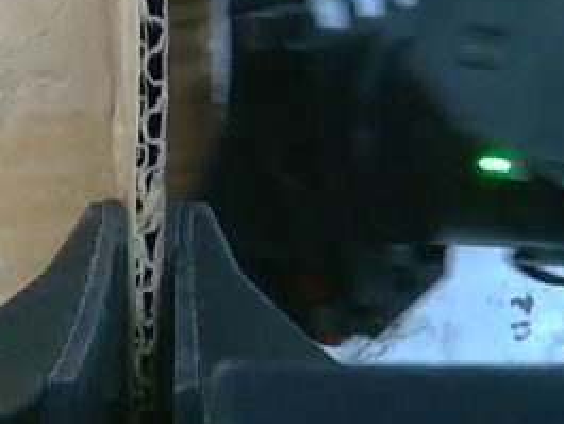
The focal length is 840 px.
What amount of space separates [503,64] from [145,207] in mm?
55

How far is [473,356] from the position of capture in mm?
387

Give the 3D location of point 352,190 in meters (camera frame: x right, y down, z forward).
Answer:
(0.017, -0.006, 0.209)

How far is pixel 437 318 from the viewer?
0.39m

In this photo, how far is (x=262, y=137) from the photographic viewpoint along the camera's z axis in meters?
0.21

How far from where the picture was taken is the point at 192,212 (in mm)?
134

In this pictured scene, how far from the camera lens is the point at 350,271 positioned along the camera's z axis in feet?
0.70

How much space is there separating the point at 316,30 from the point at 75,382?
0.482ft

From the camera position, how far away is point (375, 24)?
21.3 centimetres

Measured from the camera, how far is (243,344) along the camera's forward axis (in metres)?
0.09

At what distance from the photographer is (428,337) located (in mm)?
388

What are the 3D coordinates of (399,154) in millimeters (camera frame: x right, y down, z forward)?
(27, -14, 202)

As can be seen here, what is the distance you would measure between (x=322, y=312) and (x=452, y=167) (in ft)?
0.17

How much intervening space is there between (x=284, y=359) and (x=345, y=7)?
0.15m

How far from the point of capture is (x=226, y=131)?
0.720ft

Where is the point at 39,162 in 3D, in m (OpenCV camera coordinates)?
(-0.056, -0.011, 0.189)
